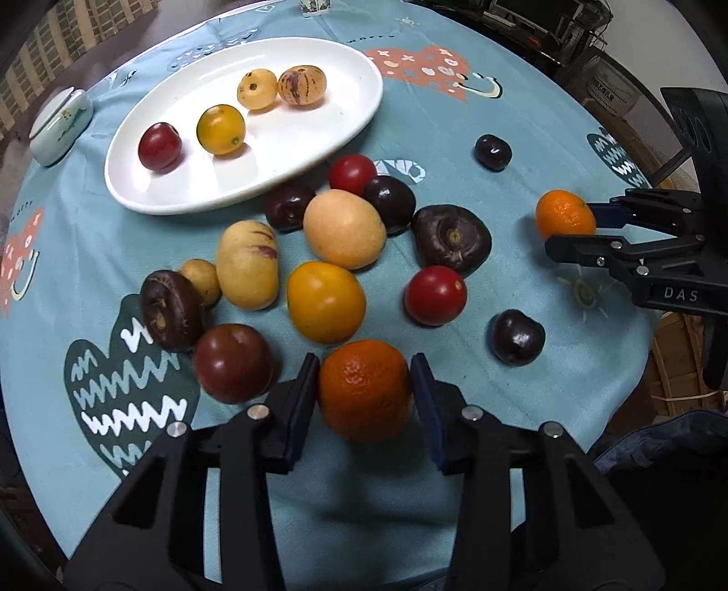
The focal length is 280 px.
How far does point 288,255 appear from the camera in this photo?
159mm

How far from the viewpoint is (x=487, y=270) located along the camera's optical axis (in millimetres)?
165

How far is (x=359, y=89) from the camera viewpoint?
0.199 m

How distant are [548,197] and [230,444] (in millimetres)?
197

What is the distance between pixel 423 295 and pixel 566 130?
1.041ft

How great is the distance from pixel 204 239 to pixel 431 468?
19.1 cm

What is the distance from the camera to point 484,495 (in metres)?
0.044

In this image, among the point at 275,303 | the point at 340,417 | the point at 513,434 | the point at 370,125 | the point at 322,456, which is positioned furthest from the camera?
the point at 370,125

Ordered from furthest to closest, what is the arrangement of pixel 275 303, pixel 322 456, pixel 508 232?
pixel 508 232, pixel 275 303, pixel 322 456

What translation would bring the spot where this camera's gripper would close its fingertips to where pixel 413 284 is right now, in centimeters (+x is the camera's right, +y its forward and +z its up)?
(2.5, 0.6, 3.7)

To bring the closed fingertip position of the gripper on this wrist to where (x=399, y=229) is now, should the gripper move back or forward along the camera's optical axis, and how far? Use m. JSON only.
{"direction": "forward", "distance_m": 0.029}

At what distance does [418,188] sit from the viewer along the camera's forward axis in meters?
0.182

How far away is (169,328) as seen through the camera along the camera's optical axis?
0.106 metres

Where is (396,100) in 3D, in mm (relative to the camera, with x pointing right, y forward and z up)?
(30, 219, 176)

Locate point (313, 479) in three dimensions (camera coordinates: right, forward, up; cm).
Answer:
(-2.6, 11.8, -9.8)

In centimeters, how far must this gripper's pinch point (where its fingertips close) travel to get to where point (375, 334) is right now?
2.0

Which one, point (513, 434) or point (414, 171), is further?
point (414, 171)

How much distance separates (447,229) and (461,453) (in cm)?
11.7

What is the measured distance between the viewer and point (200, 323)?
0.376ft

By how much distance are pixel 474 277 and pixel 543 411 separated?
97 millimetres

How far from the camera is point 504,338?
0.442 feet

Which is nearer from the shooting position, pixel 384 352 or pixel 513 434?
pixel 513 434

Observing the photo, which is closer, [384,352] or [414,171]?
[384,352]

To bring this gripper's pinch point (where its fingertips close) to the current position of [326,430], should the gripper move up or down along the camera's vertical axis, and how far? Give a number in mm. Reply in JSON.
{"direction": "down", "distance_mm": 37}

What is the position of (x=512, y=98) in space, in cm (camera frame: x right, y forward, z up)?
(18.0, 24.7, 23.1)

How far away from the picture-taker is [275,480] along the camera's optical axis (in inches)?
4.54

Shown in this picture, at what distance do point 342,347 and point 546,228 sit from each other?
139 millimetres
